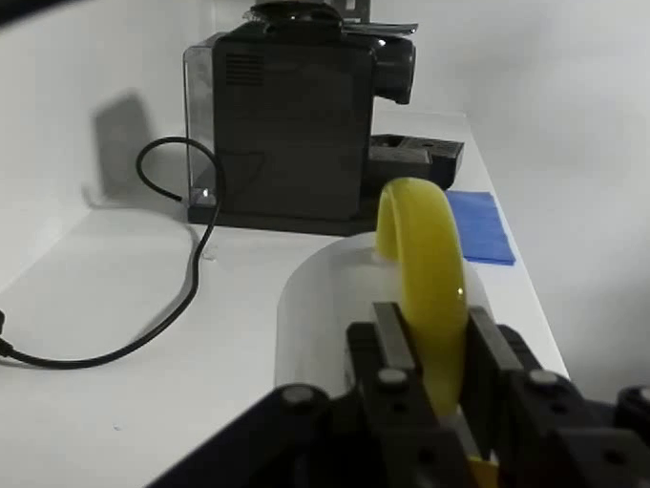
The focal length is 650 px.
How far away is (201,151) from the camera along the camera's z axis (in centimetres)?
81.0

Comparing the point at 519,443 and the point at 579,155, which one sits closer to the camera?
the point at 519,443

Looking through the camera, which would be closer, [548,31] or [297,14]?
[297,14]

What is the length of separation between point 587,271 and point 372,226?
92.6cm

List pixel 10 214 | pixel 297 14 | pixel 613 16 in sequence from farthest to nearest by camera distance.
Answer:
pixel 613 16 > pixel 297 14 > pixel 10 214

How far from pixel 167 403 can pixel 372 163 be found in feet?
1.65

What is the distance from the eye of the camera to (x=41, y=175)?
2.453 ft

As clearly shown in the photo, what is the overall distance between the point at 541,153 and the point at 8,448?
127.8cm

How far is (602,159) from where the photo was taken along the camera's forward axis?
4.803ft

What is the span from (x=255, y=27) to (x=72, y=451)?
553mm

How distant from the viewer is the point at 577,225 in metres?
1.53

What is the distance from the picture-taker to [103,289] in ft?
2.26

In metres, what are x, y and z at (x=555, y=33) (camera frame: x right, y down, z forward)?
(0.468, -0.426, 1.366)

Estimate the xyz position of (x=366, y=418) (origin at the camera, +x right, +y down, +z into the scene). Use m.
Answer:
(0.007, 0.030, 0.111)

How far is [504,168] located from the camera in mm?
1496

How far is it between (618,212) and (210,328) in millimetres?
1179

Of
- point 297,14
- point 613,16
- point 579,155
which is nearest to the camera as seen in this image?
point 297,14

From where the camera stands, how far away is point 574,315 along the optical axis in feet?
5.37

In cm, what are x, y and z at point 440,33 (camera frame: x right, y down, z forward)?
(24.0, -43.7, 139.3)

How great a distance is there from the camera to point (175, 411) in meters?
0.52

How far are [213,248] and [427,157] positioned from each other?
0.35 meters

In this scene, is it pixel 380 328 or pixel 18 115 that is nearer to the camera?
pixel 380 328

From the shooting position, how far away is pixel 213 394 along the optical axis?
544mm
